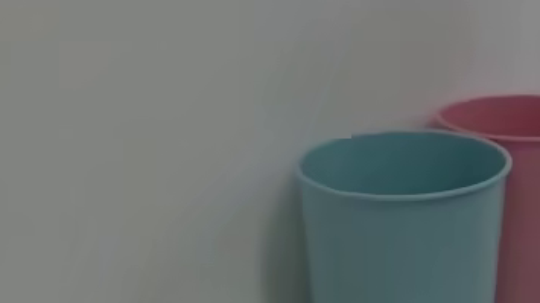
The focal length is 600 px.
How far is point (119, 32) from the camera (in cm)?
39.9
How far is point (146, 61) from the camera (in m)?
0.416
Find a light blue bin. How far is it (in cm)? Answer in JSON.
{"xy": [403, 255], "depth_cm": 41.4}
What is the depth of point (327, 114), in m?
0.526
